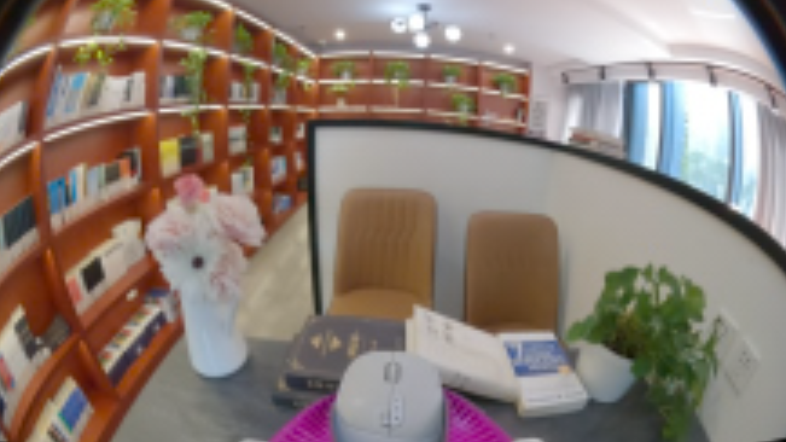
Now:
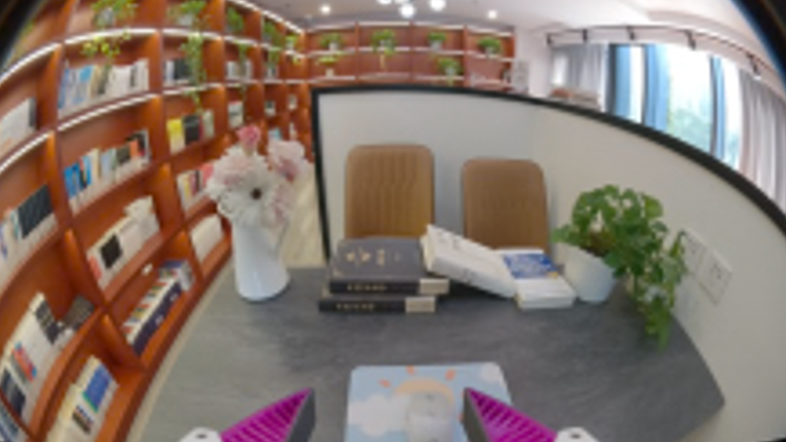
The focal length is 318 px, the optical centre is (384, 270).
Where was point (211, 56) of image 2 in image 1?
[215, 74]
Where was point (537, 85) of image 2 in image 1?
[554, 127]
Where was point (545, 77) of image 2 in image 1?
[560, 118]
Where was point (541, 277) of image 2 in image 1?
[549, 373]
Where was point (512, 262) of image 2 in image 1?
[516, 353]
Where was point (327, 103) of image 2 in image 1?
[325, 137]
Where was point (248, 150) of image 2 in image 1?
[189, 207]
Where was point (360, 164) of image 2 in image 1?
[355, 210]
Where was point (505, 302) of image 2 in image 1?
[503, 407]
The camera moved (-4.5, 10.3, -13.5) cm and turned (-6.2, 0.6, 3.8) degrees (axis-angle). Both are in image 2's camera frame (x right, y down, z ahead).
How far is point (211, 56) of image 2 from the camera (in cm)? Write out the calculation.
Match in image 1: (215, 74)
Lens distortion: too large to triangulate
Depth ≈ 175.1 cm
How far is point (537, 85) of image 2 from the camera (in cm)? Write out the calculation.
Match in image 1: (554, 127)
Lens distortion: too large to triangulate
Depth ≈ 361.6 cm
